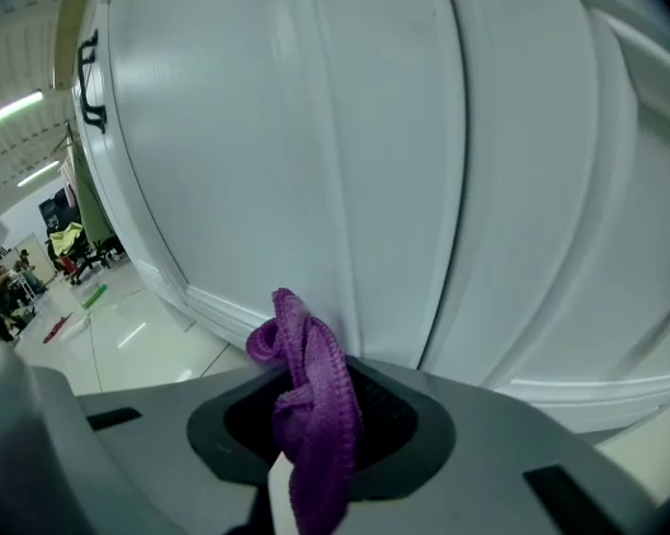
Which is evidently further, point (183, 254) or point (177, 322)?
point (177, 322)

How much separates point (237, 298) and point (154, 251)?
14.5 cm

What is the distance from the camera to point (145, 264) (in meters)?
0.27

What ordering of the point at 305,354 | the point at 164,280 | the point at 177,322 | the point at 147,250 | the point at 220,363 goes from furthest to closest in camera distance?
1. the point at 177,322
2. the point at 220,363
3. the point at 164,280
4. the point at 147,250
5. the point at 305,354

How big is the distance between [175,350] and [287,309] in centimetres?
57.1

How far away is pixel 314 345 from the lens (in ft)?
0.31

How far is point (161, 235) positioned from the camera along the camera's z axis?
14.9cm

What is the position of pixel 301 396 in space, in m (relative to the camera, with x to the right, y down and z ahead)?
(-0.014, 0.056, 0.073)

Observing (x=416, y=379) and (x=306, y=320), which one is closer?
(x=416, y=379)

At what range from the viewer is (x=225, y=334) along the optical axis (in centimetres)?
20.3

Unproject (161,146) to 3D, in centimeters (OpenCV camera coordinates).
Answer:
(-10.7, -7.6, 8.0)

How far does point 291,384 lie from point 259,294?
0.209ft

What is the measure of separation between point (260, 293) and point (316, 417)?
0.09 m

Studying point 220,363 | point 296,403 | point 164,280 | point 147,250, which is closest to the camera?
point 296,403

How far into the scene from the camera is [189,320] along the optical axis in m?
0.47

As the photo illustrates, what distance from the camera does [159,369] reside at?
364mm

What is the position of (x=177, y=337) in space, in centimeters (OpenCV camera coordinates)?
(-47.2, 21.7, 45.2)

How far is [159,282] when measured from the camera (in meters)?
0.26

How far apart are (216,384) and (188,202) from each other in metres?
0.11

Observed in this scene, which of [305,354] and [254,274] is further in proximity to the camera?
[254,274]

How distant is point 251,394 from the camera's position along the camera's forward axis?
0.06 metres

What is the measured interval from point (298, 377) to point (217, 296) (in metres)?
0.12

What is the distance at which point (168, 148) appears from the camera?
8.0 centimetres
